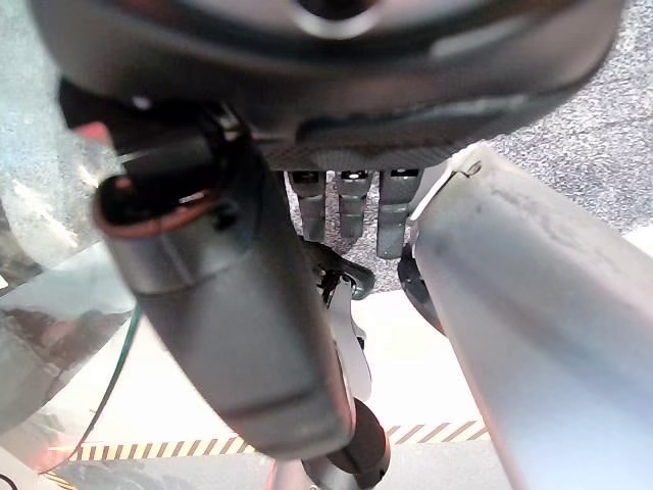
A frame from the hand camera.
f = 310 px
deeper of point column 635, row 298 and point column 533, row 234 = point column 533, row 234
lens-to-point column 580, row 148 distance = 500 mm
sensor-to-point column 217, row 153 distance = 57 mm
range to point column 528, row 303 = 99 mm
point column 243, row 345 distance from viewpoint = 69 mm
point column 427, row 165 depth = 83 mm
